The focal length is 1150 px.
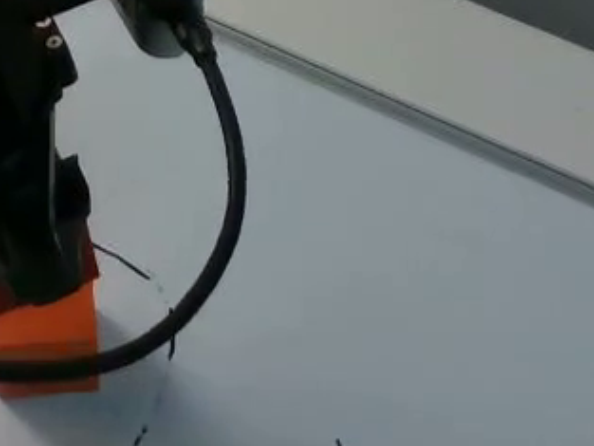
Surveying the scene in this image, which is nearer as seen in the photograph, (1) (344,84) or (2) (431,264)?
(2) (431,264)

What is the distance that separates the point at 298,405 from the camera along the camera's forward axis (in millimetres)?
558

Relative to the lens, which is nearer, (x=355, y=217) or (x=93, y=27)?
(x=355, y=217)

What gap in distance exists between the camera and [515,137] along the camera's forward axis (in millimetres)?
694

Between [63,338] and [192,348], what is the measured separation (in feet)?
0.281

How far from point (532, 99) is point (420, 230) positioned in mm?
134

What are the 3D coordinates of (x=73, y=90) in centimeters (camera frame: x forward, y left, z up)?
(66.3, 12.9, 7.7)

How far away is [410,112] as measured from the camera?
27.02 inches

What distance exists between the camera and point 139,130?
0.651 metres

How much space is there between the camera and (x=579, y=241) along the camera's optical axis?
2.112 ft

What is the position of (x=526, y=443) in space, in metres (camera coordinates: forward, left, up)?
(0.564, -0.110, -0.106)

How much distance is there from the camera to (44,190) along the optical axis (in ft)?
1.266

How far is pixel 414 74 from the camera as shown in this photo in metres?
0.715

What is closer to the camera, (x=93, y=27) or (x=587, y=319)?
(x=587, y=319)

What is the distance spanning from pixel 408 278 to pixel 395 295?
0.014 metres

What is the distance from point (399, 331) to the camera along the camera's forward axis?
1.944 feet

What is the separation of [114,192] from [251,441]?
0.533 ft

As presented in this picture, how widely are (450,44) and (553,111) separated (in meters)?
0.076

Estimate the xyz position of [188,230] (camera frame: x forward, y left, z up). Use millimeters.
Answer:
(612, 57, -4)

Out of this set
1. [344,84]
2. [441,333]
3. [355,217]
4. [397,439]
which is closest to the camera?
[397,439]

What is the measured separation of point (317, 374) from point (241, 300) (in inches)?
2.20

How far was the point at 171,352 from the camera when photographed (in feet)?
1.855

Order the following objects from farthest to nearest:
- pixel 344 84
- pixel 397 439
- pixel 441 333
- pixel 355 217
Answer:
pixel 344 84 → pixel 355 217 → pixel 441 333 → pixel 397 439
